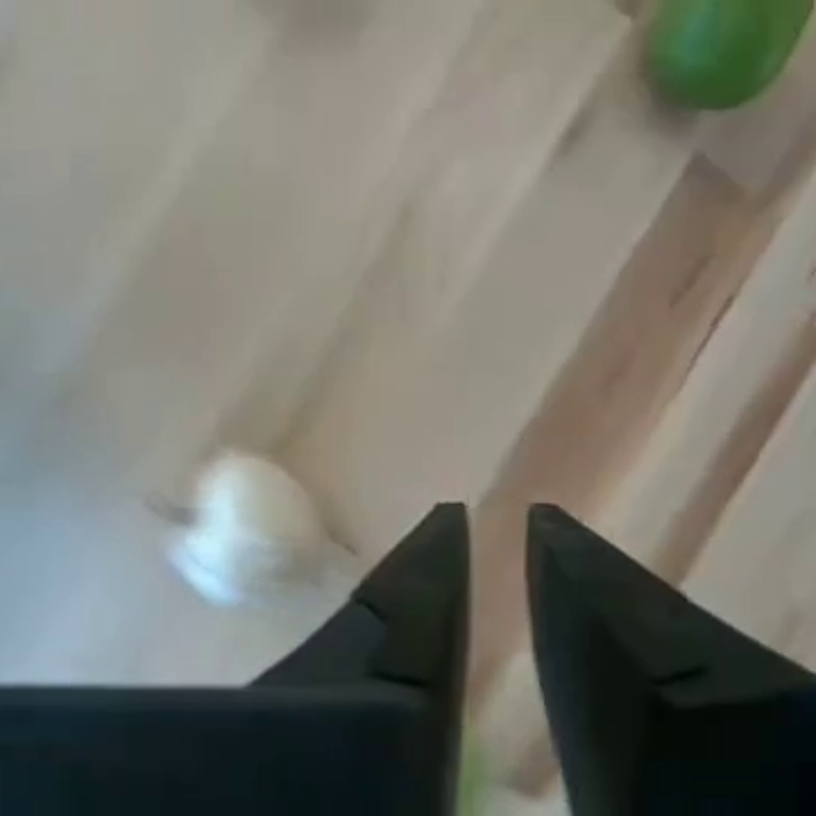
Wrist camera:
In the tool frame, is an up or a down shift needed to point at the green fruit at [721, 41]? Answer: up
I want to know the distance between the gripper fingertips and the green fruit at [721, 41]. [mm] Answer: 185
